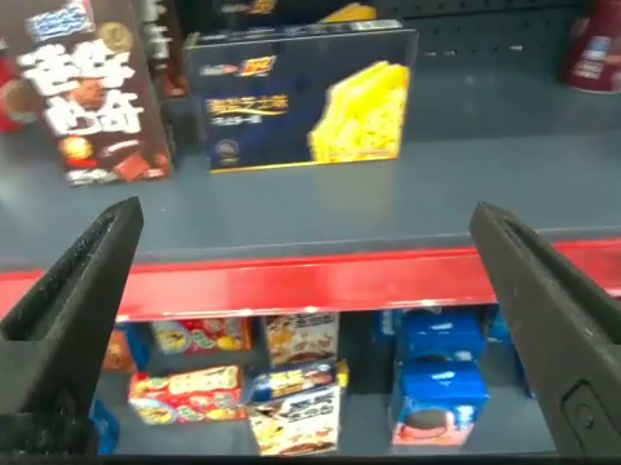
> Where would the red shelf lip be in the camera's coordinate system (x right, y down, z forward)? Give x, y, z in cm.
10.6, 2.6, 28.5
